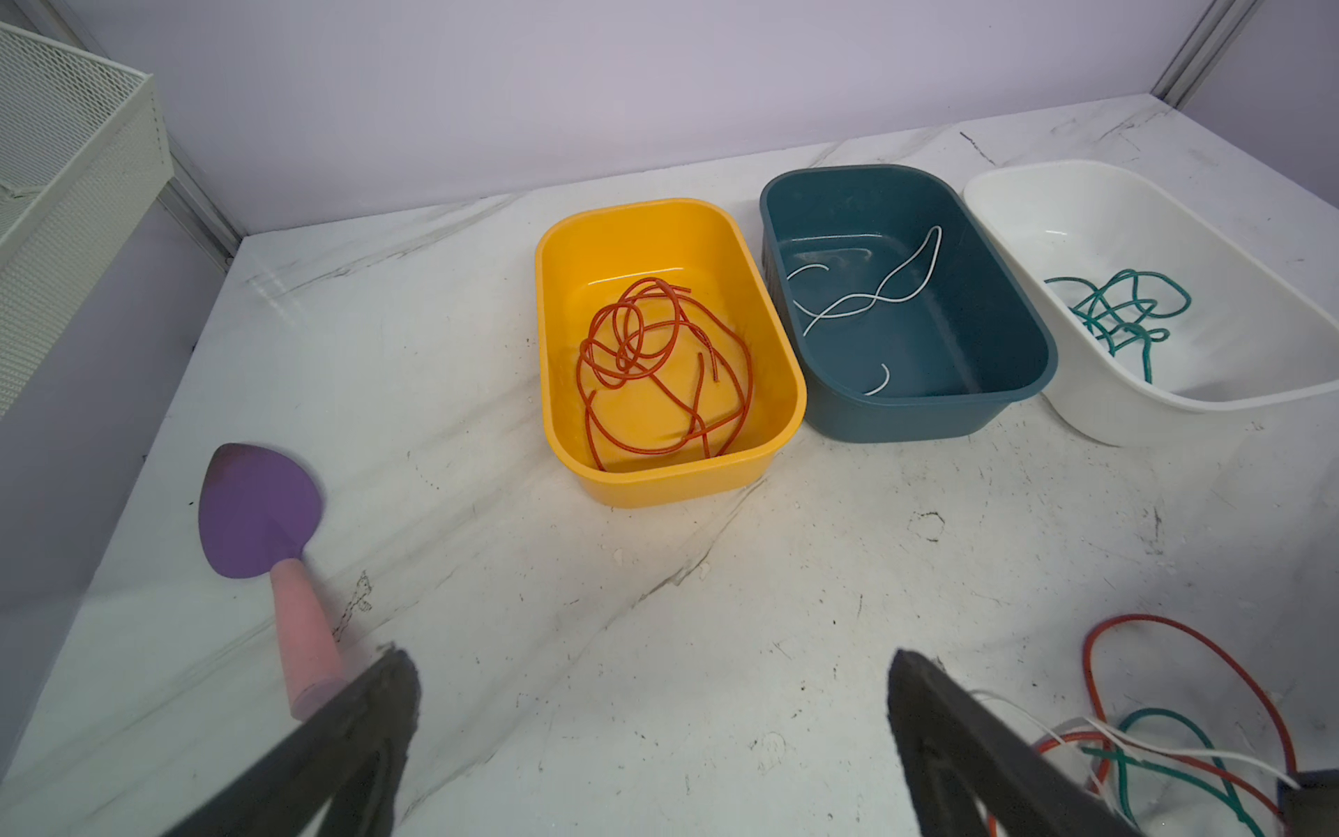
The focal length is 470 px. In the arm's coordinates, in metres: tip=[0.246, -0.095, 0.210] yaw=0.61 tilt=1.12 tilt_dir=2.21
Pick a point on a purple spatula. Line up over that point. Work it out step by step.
Purple spatula: pixel (258, 492)
Where the gripper would land: (671, 757)
Error right in the image ≈ -0.286 m
Error up in the image ≈ 0.145 m
Image right, in the arm's axes = (cos(yaw), sin(yaw)) = (cos(0.61), sin(0.61)) = (0.820, 0.573)
Image up, in the arm's axes = (-sin(yaw), cos(yaw)) = (-0.573, 0.820)
Move = error right × image right + error up × image up = -0.286 × (0.820, 0.573) + 0.145 × (-0.573, 0.820) = (-0.318, -0.045) m
Target = tip + move = (0.246, -0.095) + (-0.318, -0.045) = (-0.072, -0.140) m
Distance to move = √((-0.318)² + (-0.045)²) = 0.321 m
Lined up already (within 0.02 m)? 0.321 ≥ 0.02, so no
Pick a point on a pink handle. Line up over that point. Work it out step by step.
Pink handle: pixel (309, 655)
Where the gripper would land: (671, 757)
Error right in the image ≈ -0.191 m
Error up in the image ≈ 0.042 m
Image right, in the arm's axes = (cos(yaw), sin(yaw)) = (cos(0.61), sin(0.61)) = (0.820, 0.573)
Image up, in the arm's axes = (-sin(yaw), cos(yaw)) = (-0.573, 0.820)
Move = error right × image right + error up × image up = -0.191 × (0.820, 0.573) + 0.042 × (-0.573, 0.820) = (-0.181, -0.075) m
Target = tip + move = (0.246, -0.095) + (-0.181, -0.075) = (0.065, -0.170) m
Distance to move = √((-0.181)² + (-0.075)²) = 0.196 m
Lined up already (within 0.02 m)? 0.196 ≥ 0.02, so no
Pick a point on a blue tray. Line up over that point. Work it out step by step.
Blue tray: pixel (964, 344)
Where the gripper would land: (671, 757)
Error right in the image ≈ 0.240 m
Error up in the image ≈ 0.249 m
Image right, in the arm's axes = (cos(yaw), sin(yaw)) = (cos(0.61), sin(0.61)) = (0.820, 0.573)
Image up, in the arm's axes = (-sin(yaw), cos(yaw)) = (-0.573, 0.820)
Move = error right × image right + error up × image up = 0.240 × (0.820, 0.573) + 0.249 × (-0.573, 0.820) = (0.054, 0.342) m
Target = tip + move = (0.246, -0.095) + (0.054, 0.342) = (0.300, 0.247) m
Distance to move = √(0.054² + 0.342²) = 0.346 m
Lined up already (within 0.02 m)? 0.346 ≥ 0.02, so no
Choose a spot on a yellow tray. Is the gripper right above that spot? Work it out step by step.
Yellow tray: pixel (676, 239)
Where the gripper would land: (671, 757)
Error right in the image ≈ 0.014 m
Error up in the image ≈ 0.354 m
Image right, in the arm's axes = (cos(yaw), sin(yaw)) = (cos(0.61), sin(0.61)) = (0.820, 0.573)
Image up, in the arm's axes = (-sin(yaw), cos(yaw)) = (-0.573, 0.820)
Move = error right × image right + error up × image up = 0.014 × (0.820, 0.573) + 0.354 × (-0.573, 0.820) = (-0.191, 0.298) m
Target = tip + move = (0.246, -0.095) + (-0.191, 0.298) = (0.055, 0.203) m
Distance to move = √((-0.191)² + 0.298²) = 0.354 m
Lined up (within 0.02 m)? 0.354 ≥ 0.02, so no
